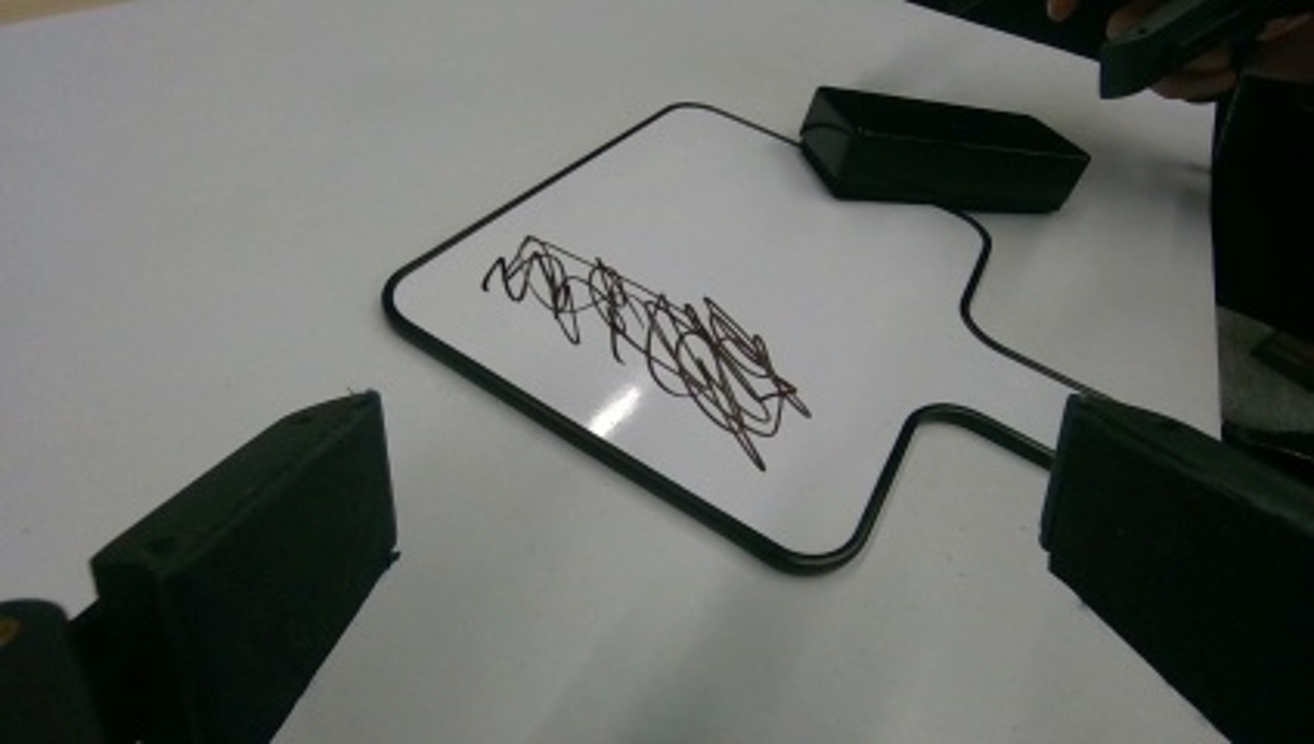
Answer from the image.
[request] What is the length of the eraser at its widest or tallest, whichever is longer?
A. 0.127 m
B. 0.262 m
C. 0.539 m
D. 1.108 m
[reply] A. 0.127 m
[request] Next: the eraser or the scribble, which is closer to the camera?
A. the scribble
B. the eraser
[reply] A. the scribble
